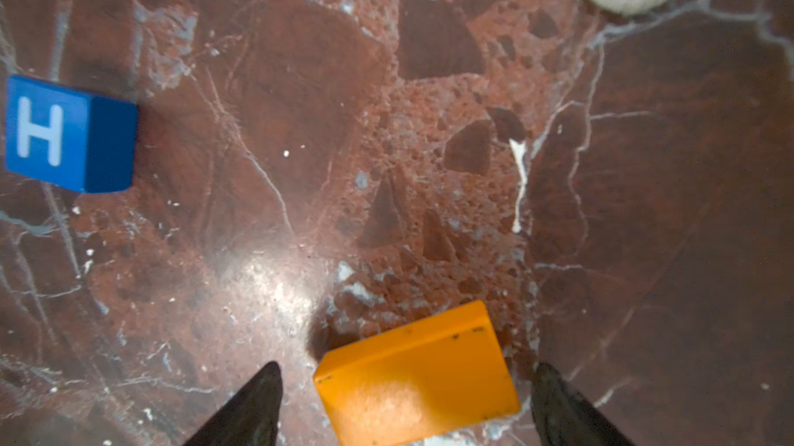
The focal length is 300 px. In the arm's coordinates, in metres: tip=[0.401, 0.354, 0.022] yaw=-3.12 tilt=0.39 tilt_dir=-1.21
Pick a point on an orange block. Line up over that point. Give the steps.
Orange block: at (418, 382)
Where the gripper would land: (400, 375)
Gap right in the picture: about 0.007 m
Gap up in the picture: about 0.001 m
Picture right, in the arm's axes = (cos(yaw), sin(yaw)) = (cos(-3.12), sin(-3.12)) = (-1.000, -0.022)
Picture up, in the arm's axes = (-sin(yaw), cos(yaw)) = (0.022, -1.000)
Move = gap right * picture right + gap up * picture up = 0.007 * (-1.000, -0.022) + 0.001 * (0.022, -1.000) = (-0.007, -0.001) m
New position = tip + move = (0.401, 0.354) + (-0.007, -0.001) = (0.394, 0.353) m
Length of the move = sqrt((-0.007)^2 + (-0.001)^2) = 0.007 m
Lined up to begin with (within 0.02 m)? 0.007 < 0.02, so yes
